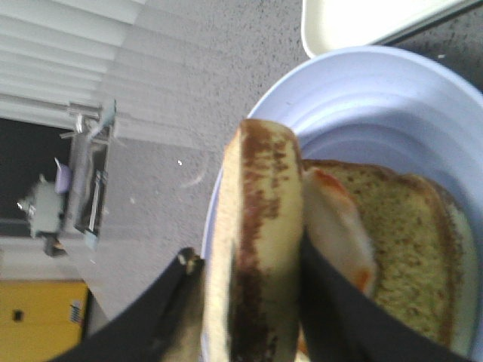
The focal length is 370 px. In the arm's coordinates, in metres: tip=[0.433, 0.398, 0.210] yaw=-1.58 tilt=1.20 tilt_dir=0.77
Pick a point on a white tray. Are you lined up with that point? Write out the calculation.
White tray: pixel (334, 24)
Spot straight below the gripper: (375, 279)
Gap right in the picture ≈ -0.024 m
Gap up in the picture ≈ 0.151 m
Picture right, in the arm's axes = (cos(yaw), sin(yaw)) = (cos(-1.58), sin(-1.58)) = (-0.009, -1.000)
Picture up, in the arm's axes = (-sin(yaw), cos(yaw)) = (1.000, -0.009)
Move = gap right × picture right + gap up × picture up = -0.024 × (-0.009, -1.000) + 0.151 × (1.000, -0.009) = (0.151, 0.023) m
Target = tip + move = (0.433, 0.398) + (0.151, 0.023) = (0.584, 0.421) m
Length of the move = √(0.151² + 0.023²) = 0.153 m
Lined up (within 0.02 m)? 0.153 ≥ 0.02, so no
